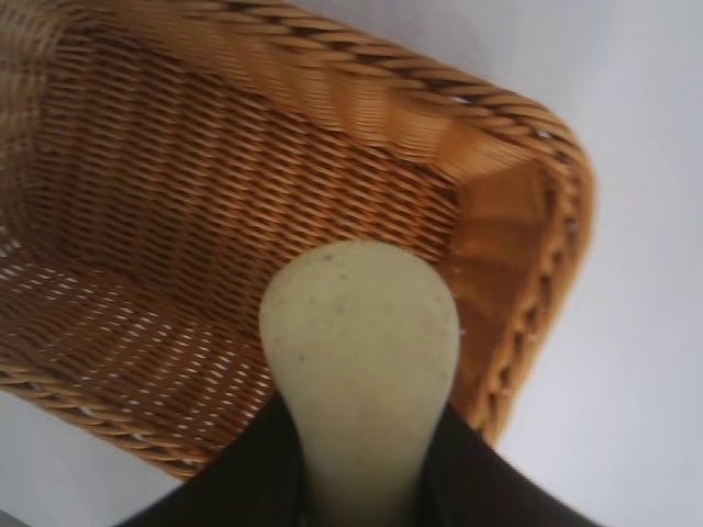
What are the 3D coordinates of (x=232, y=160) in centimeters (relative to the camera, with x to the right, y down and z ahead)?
(-6.1, -4.5, 28.0)

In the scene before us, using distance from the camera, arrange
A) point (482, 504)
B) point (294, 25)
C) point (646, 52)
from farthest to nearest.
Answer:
point (646, 52)
point (294, 25)
point (482, 504)

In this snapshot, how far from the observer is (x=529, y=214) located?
0.206m

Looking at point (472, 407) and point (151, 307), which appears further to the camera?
point (151, 307)

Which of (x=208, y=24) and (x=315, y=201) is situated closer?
(x=208, y=24)

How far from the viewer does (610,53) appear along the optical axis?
25.6 centimetres

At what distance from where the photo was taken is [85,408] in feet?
0.781

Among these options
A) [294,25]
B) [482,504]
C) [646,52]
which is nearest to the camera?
[482,504]

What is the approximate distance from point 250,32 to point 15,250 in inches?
7.34

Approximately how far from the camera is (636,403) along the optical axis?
27.3 cm

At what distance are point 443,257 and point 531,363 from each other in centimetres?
8.5

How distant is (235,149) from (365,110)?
0.260ft

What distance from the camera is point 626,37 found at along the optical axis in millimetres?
255

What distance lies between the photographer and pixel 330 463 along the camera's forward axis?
0.083m

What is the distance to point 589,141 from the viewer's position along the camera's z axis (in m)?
0.262

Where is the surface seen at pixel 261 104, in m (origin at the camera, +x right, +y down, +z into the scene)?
(-0.046, -0.071, 0.275)

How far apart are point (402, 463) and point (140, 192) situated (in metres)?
0.245

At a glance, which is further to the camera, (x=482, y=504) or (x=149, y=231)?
(x=149, y=231)

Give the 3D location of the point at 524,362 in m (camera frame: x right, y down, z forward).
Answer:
(0.060, 0.040, 0.201)

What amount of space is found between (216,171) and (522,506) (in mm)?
243

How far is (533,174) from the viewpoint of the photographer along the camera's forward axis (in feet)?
0.659

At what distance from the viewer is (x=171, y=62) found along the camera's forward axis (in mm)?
277
